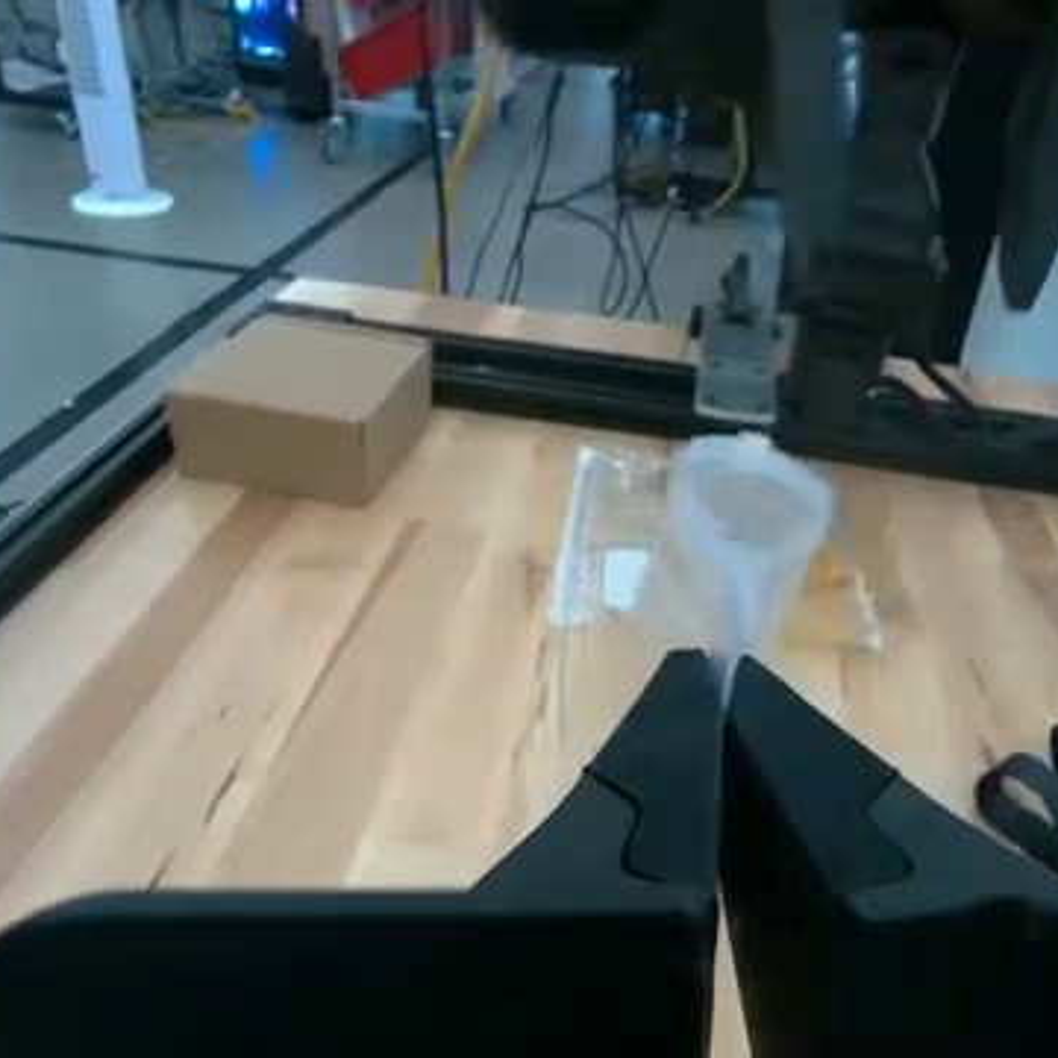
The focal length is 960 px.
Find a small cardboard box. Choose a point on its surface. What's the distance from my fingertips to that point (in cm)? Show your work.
Where the fingertips would meet: pixel (716, 705), depth ≈ 11.0 cm
Small cardboard box: pixel (298, 407), depth ≈ 47.7 cm
Forward = object depth - fingertip depth = 47.7 - 11.0 = 36.7 cm
Right of the fingertips ≈ -17.5 cm
Down from the fingertips ≈ -8.5 cm
Straight-line distance = √(forward² + right² + down²) = √(36.7² + (-17.5)² + (-8.5)²) = 41.5 cm
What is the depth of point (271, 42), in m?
3.90
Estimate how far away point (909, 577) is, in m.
0.50
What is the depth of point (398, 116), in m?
3.95
